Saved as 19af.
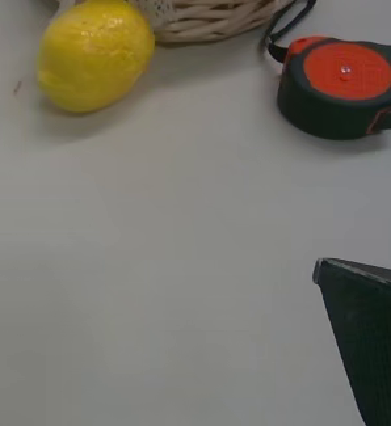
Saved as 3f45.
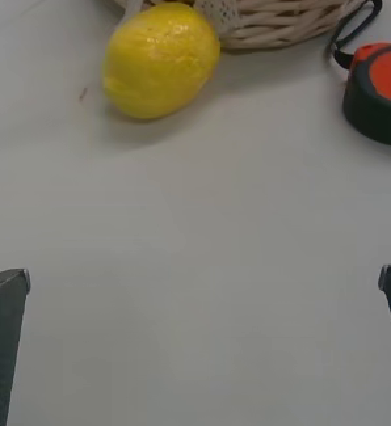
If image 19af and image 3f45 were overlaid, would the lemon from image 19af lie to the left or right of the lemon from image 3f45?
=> left
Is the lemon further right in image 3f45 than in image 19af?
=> yes
